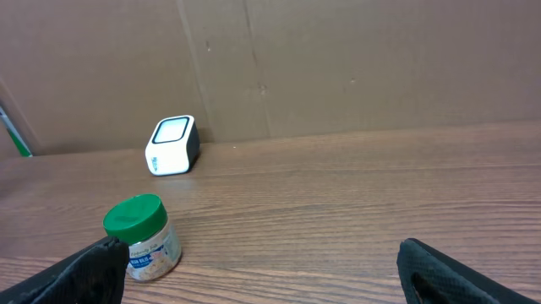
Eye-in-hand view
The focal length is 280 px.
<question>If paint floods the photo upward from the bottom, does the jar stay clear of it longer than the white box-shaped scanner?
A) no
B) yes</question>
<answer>A) no</answer>
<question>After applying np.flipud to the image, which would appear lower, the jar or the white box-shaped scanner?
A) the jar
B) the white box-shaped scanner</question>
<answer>B) the white box-shaped scanner</answer>
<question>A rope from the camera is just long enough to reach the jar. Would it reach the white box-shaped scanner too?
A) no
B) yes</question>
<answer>A) no</answer>
